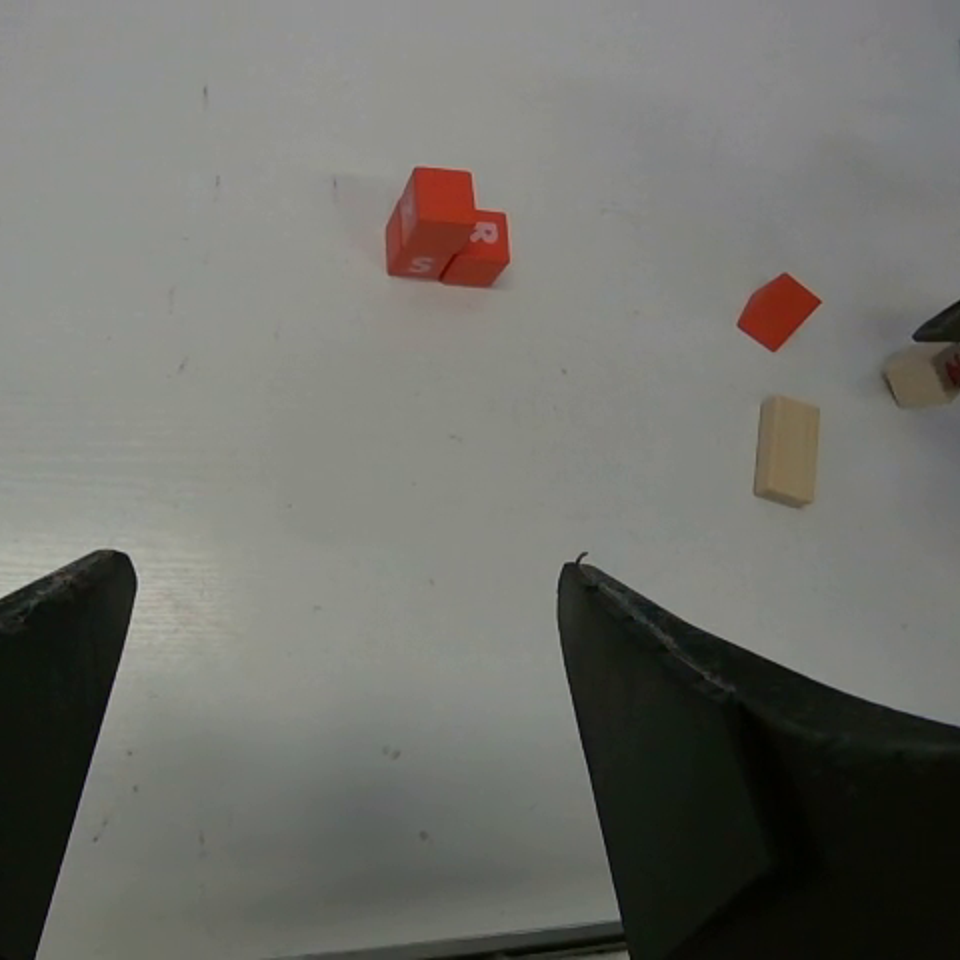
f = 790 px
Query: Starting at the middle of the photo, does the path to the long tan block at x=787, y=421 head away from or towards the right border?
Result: towards
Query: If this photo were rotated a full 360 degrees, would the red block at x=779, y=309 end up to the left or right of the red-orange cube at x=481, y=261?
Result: right
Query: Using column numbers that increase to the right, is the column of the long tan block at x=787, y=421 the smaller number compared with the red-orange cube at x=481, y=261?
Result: no
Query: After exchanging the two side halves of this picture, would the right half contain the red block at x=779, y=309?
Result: no
